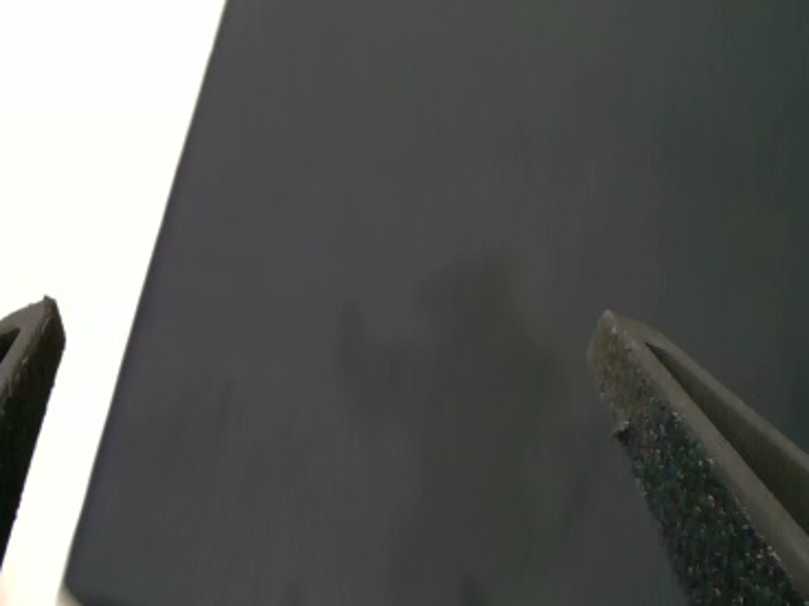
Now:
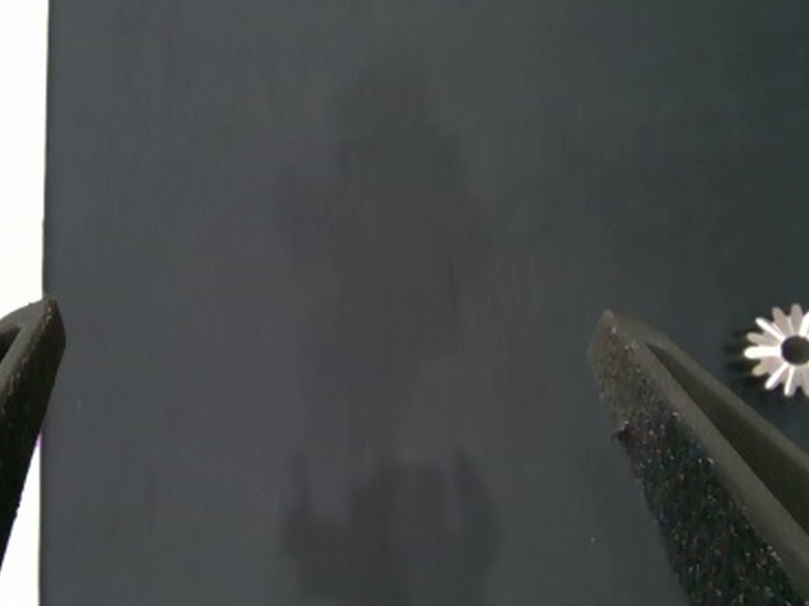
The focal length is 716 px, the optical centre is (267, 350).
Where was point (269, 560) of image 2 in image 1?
[327, 495]
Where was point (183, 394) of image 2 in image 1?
[277, 323]
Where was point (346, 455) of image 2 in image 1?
[426, 406]
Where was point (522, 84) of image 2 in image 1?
[652, 104]
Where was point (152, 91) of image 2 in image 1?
[306, 65]
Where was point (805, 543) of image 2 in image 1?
on the gripper
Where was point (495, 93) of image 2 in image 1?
[626, 108]
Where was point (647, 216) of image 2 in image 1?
[764, 233]
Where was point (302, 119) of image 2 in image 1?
[439, 106]
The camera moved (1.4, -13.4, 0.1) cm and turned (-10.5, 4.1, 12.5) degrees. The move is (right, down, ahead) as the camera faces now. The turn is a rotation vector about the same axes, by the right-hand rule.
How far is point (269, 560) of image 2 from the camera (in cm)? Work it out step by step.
Match in image 1: (327, 495)
Lens distortion: small
Corrected for the turn = (327, 495) rotated by (10.5, -4.1, -12.5) degrees = (290, 352)
Shift in y = 352 − 560 = -208 px
Pixels from centre = 352 − 350 = 2 px
Depth = (focal length × move down − pixels from centre × move ahead) / shift = (716 × (-13.4) − 2 × 0.1) / (-208) = (-9594.4 − 0.2) / (-208) = -9594.6 / (-208) = 46.1 cm
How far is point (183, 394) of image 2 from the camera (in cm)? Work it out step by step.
Match in image 1: (277, 323)
Lens distortion: small
Corrected for the turn = (277, 323) rotated by (10.5, -4.1, -12.5) degrees = (205, 194)
Shift in y = 194 − 394 = -200 px
Pixels from centre = 194 − 350 = -156 px
Depth = (focal length × move down − pixels from centre × move ahead) / shift = (716 × (-13.4) − (-156) × 0.1) / (-200) = (-9594.4 − (-15.6)) / (-200) = -9578.8 / (-200) = 47.9 cm
